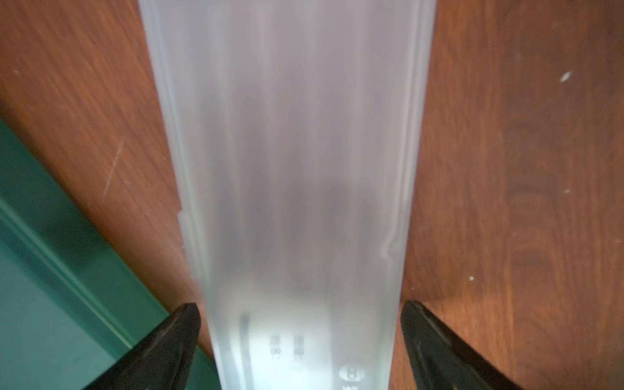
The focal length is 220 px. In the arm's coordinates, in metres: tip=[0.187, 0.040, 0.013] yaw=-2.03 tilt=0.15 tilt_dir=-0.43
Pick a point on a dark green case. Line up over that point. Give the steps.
Dark green case: pixel (50, 269)
Spot straight below the gripper: (305, 303)
Offset right in the picture ≈ -0.098 m
Offset up in the picture ≈ 0.024 m
Picture right, in the arm's axes = (cos(yaw), sin(yaw)) = (cos(-2.03), sin(-2.03)) = (-0.443, -0.896)
Picture up, in the arm's axes = (-sin(yaw), cos(yaw)) = (0.896, -0.443)
Move = offset right * picture right + offset up * picture up = -0.098 * (-0.443, -0.896) + 0.024 * (0.896, -0.443) = (0.065, 0.077) m
Goal = tip + move = (0.187, 0.040) + (0.065, 0.077) = (0.252, 0.117) m
Distance to move = sqrt(0.065^2 + 0.077^2) = 0.101 m
Lined up before the move (within 0.02 m)? 0.101 >= 0.02, so no
